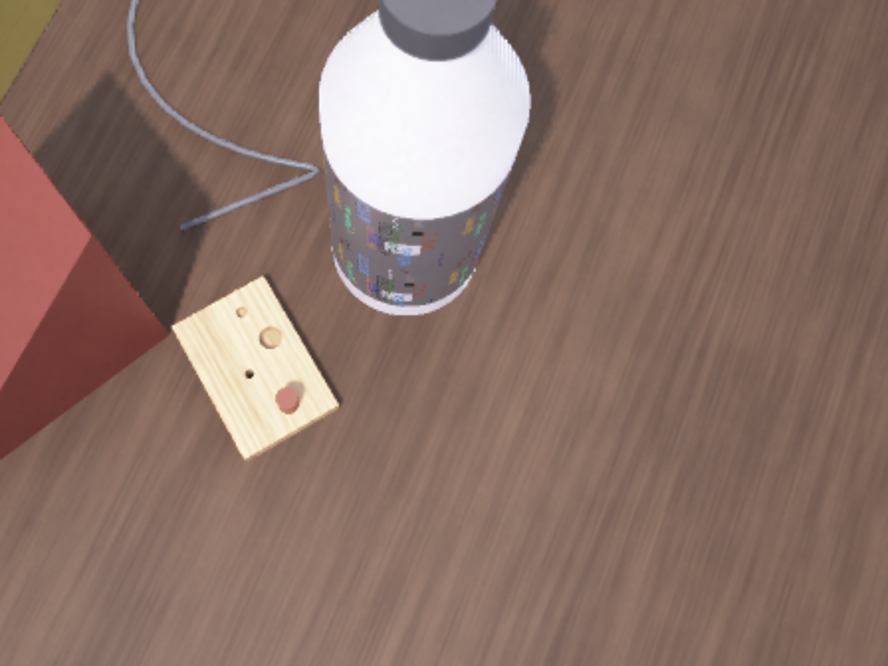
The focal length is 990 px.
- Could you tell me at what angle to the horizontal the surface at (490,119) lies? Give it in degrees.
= 64
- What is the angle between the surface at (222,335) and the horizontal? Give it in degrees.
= 0
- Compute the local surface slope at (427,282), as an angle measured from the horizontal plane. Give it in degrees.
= 90
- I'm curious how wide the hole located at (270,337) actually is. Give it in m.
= 0.010
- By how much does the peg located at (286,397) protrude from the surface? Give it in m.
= 0.014
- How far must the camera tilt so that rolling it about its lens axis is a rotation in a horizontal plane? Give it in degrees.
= 14
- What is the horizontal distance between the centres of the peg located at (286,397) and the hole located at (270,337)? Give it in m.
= 0.029
